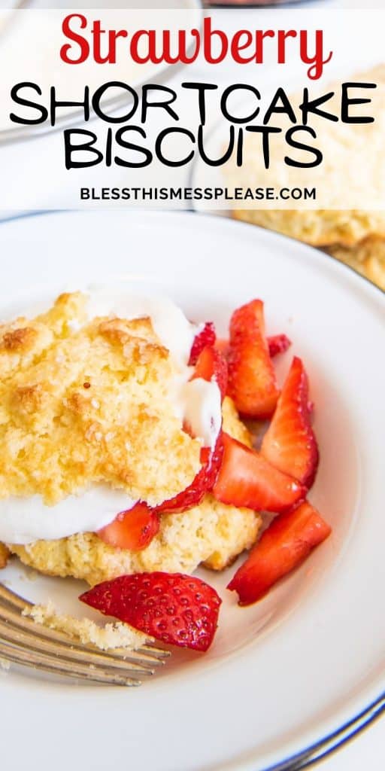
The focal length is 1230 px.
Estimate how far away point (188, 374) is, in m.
0.353
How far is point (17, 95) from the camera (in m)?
0.403
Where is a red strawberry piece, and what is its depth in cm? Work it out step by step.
Location: (161, 606)
Endpoints: (86, 592), (216, 620)
Size in pixels = √((216 − 86)² + (620 − 592)²) = 133 px
Actual size ≈ 3.5 cm
Depth = focal length × actual size / size in pixels = 1230 × 3.5 / 133 = 32.4 cm
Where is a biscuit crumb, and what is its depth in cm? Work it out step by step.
Location: (88, 629)
Endpoints: (23, 611), (153, 641)
Size in pixels = √((153 − 23)² + (641 − 611)²) = 133 px
Actual size ≈ 3.5 cm
Depth = focal length × actual size / size in pixels = 1230 × 3.5 / 133 = 32.4 cm
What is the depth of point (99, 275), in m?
0.402
